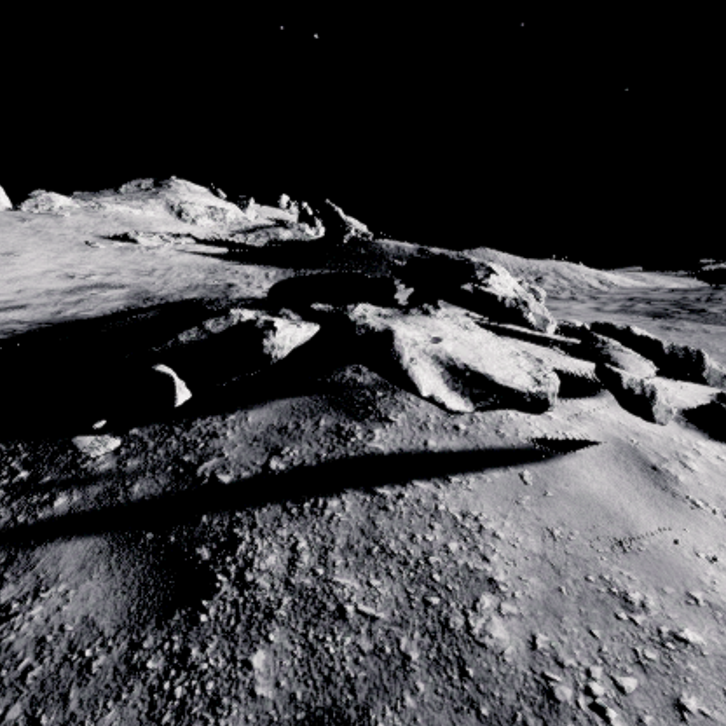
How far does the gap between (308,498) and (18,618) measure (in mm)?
1590

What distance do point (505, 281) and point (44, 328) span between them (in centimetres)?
1129

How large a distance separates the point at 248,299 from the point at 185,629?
24.8 feet

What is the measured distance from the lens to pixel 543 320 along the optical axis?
517cm

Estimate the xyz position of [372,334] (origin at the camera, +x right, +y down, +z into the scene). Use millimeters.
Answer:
(59, -136, 2719)

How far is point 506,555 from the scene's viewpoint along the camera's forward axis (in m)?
2.95

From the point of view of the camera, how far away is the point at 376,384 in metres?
5.31

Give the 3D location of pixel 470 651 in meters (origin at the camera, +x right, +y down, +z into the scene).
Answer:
(0.49, 1.29, 2.41)

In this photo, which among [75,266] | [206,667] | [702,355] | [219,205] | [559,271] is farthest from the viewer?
[219,205]

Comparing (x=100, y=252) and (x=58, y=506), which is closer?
(x=58, y=506)

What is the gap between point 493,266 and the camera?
228 inches

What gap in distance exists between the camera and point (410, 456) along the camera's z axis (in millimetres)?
4009

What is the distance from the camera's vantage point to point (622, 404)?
3909 millimetres

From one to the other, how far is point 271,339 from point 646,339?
16.8ft

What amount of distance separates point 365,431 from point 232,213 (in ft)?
185

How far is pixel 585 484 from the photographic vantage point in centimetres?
354

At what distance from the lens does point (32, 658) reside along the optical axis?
2641 mm

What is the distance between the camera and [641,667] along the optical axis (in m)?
2.25

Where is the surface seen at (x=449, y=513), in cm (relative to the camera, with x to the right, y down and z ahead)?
(54, 92, 333)

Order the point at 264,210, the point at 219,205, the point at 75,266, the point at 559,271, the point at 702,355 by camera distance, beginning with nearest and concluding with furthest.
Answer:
the point at 702,355
the point at 75,266
the point at 559,271
the point at 219,205
the point at 264,210

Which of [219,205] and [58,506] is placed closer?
[58,506]

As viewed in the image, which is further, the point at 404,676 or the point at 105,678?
the point at 105,678

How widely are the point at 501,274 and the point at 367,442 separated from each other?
260 cm
